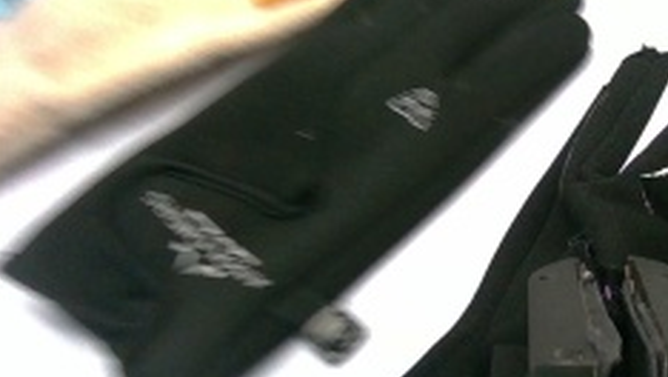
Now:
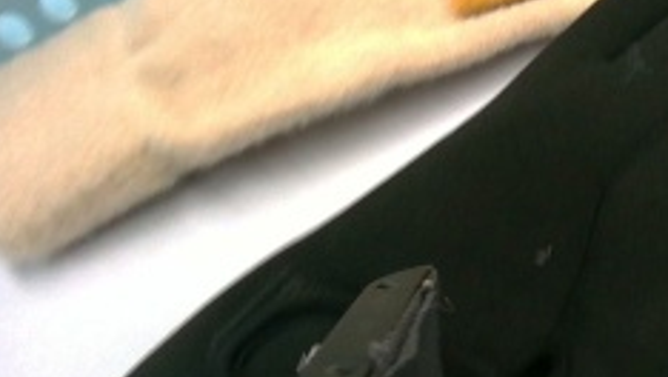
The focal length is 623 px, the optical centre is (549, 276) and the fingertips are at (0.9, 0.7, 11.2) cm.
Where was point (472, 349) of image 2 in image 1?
[260, 186]
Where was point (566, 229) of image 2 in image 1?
[319, 116]
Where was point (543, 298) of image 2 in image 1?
[306, 156]
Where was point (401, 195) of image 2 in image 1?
[215, 106]
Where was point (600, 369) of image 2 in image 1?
[340, 191]
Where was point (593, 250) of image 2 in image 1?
[334, 126]
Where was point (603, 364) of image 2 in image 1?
[342, 187]
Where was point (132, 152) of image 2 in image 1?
[26, 110]
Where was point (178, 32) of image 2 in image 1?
[53, 30]
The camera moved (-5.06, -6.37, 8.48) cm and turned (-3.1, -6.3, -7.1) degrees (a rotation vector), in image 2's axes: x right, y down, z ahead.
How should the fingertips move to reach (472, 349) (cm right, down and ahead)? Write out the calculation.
In image 1: (260, 186)
Lens distortion: small
Corrected for the turn = (260, 186) rotated by (3.1, 6.3, 7.1) degrees = (352, 126)
Disparity in y = 126 - 349 = -223 px
Pixels from centre = 126 - 276 = -150 px
Depth = (focal length * move down - pixels from centre * move ahead) / disparity = (623 * (-6.37) - (-150) * 8.48) / (-223) = (-3968.51 - (-1272)) / (-223) = -2696.51 / (-223) = 12.1 cm
Right of the camera = (x - centre x) * depth / focal length = (472 - 549) * 12.1 / 623 = -1.5 cm
Down from the camera = (y - centre y) * depth / focal length = (349 - 276) * 12.1 / 623 = 1.4 cm
Offset = (right, down, depth) - fingertips = (-1.5, 1.4, 12.1) - (0.9, 0.7, 11.2) = (-2.4, 0.7, 0.9) cm
Between the fingers? maybe
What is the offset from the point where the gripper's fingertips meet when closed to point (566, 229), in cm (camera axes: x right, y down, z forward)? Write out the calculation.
In image 1: (319, 116)
Lens distortion: small
Corrected for the turn = (319, 116) rotated by (3.1, 6.3, 7.1) degrees = (414, 63)
Disparity in y = 63 - 229 = -166 px
Pixels from centre = 63 - 276 = -213 px
Depth = (focal length * move down - pixels from centre * move ahead) / disparity = (623 * (-6.37) - (-213) * 8.48) / (-166) = (-3968.51 - (-1806.24)) / (-166) = -2162.27 / (-166) = 13.0 cm
Right of the camera = (x - centre x) * depth / focal length = (566 - 549) * 13.0 / 623 = 0.4 cm
Down from the camera = (y - centre y) * depth / focal length = (229 - 276) * 13.0 / 623 = -1.0 cm
Offset = (right, down, depth) - fingertips = (0.4, -1.0, 13.0) - (0.9, 0.7, 11.2) = (-0.5, -1.7, 1.8) cm
Between the fingers? no
